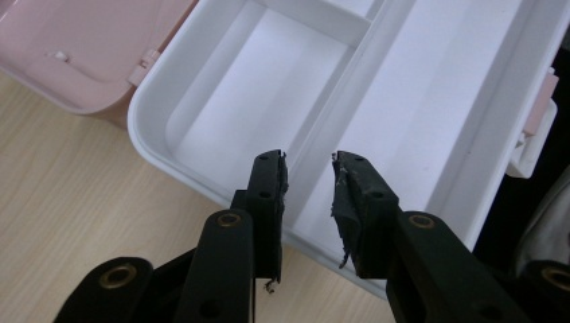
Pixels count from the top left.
Prompt: Under 7.1 cm from the camera, the surface at 317,214? Reply YES or NO.
Response: NO

Prompt: Which object lies further away from the lens, the surface at 233,206 or the surface at 219,58?
Response: the surface at 219,58

Prompt: From the camera's point of view, which is nearer: the surface at 500,32 or the surface at 163,238?
Response: the surface at 500,32

Prompt: Let me know the depth of the surface at 239,186.
Response: about 14.8 cm

Prompt: Quick one: depth of the surface at 250,77?
Response: about 16.0 cm

